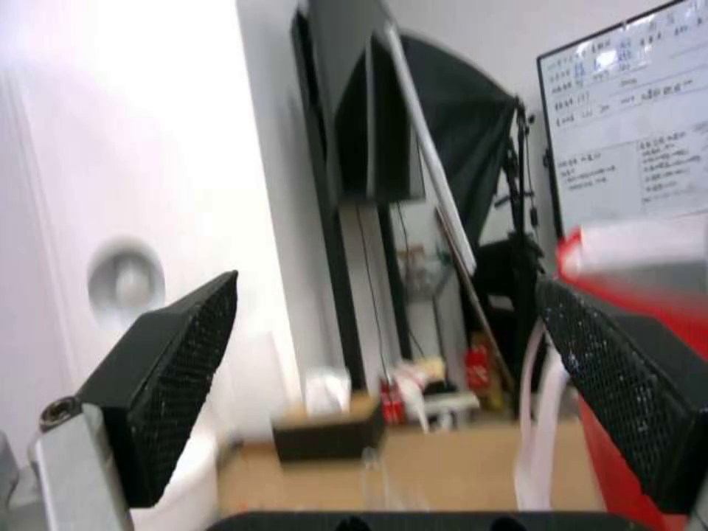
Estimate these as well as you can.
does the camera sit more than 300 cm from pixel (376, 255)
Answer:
no
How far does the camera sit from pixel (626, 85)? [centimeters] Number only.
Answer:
196
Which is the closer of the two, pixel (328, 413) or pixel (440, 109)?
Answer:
pixel (328, 413)
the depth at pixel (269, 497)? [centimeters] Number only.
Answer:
70
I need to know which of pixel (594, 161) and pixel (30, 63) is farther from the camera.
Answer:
pixel (594, 161)
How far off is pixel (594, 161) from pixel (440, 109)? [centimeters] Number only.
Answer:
138
